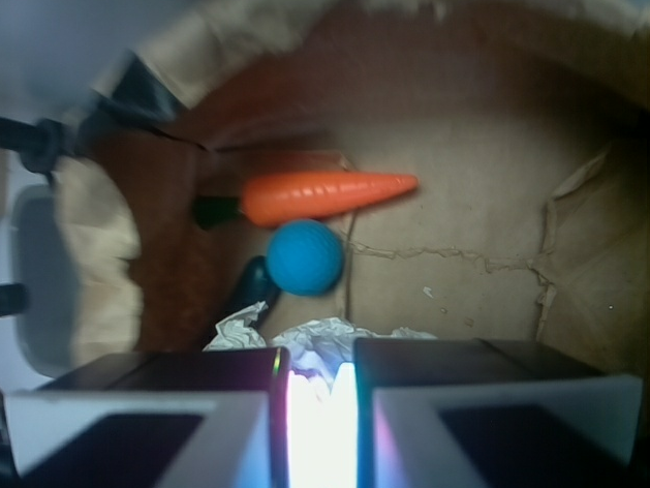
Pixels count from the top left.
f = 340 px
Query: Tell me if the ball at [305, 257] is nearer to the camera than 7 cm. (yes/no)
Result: No.
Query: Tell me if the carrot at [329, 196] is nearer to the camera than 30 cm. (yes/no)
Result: Yes.
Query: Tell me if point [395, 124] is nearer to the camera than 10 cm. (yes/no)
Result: No.
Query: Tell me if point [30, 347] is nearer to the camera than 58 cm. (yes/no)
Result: Yes.
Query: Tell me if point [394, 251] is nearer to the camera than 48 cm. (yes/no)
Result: Yes.
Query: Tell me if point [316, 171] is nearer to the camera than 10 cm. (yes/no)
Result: No.
